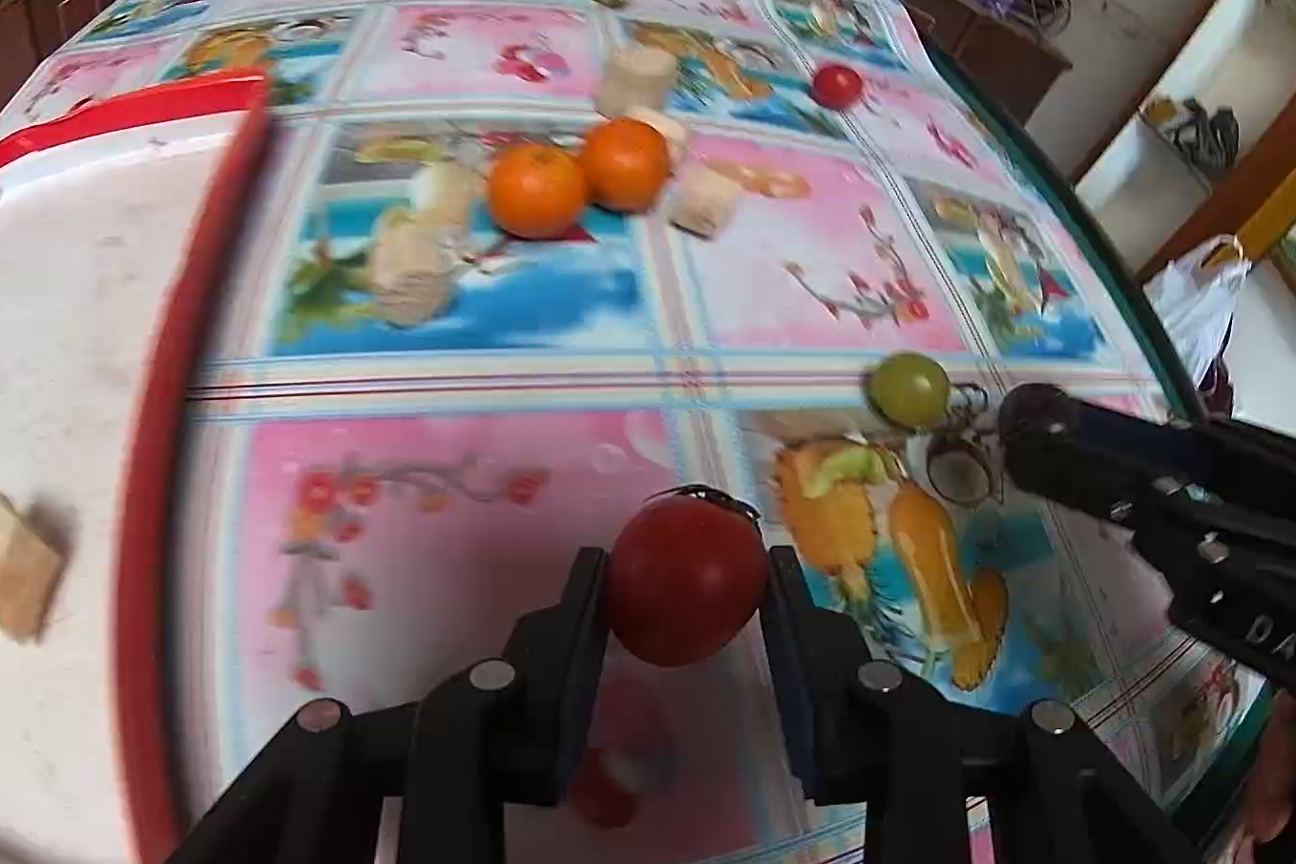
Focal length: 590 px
[request] Hey, how wide's the red fruit @ (688, 562)? (Unit: mm) Return JSON.
[reply] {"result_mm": 30}
[request] I need to know which of the green fruit @ (906, 386) and the red fruit @ (688, 562) is farther from the camera. Return JSON.
[reply] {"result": "green fruit"}
